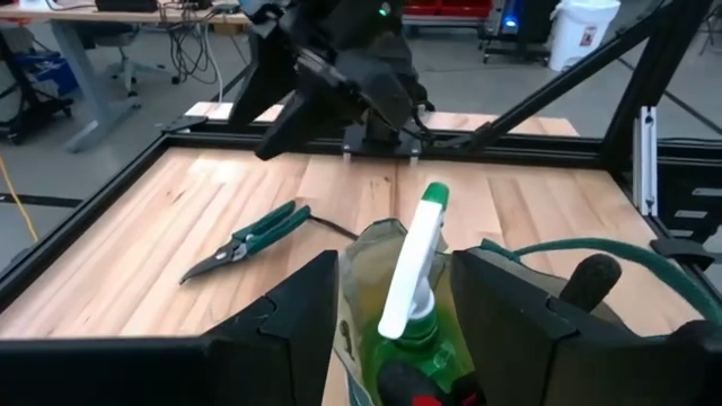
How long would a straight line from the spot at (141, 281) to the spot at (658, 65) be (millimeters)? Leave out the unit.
690
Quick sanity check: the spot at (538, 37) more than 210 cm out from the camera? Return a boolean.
True
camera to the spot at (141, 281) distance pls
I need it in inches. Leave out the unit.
16
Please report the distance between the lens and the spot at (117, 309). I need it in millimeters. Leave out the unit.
368
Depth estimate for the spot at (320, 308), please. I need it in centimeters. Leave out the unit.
8
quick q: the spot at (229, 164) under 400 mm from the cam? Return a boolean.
False
